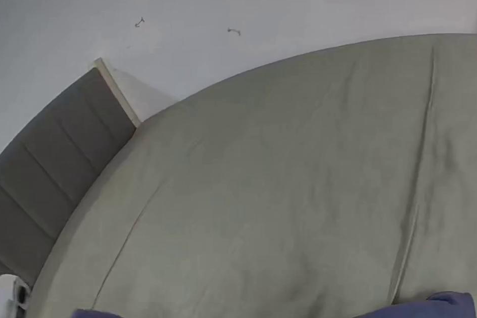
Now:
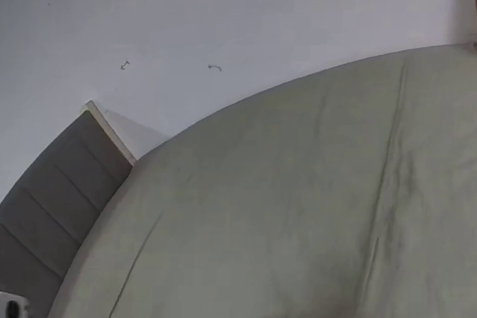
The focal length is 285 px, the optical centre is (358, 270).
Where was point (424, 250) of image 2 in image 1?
[466, 231]
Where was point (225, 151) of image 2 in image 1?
[242, 115]
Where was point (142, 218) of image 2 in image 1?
[147, 179]
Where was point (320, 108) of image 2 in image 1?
[346, 80]
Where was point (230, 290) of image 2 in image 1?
[247, 257]
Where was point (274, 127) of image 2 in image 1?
[296, 95]
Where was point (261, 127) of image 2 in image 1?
[281, 94]
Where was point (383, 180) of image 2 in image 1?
[419, 156]
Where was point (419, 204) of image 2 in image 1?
[459, 184]
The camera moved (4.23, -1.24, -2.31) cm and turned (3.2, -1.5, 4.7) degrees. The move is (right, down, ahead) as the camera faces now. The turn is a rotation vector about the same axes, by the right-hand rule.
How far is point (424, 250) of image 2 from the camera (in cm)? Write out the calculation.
In image 1: (466, 231)
Lens distortion: too large to triangulate
Estimated depth ≈ 29.2 cm
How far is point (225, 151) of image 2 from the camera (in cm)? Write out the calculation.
In image 1: (242, 115)
Lens distortion: too large to triangulate
Estimated depth ≈ 59.8 cm
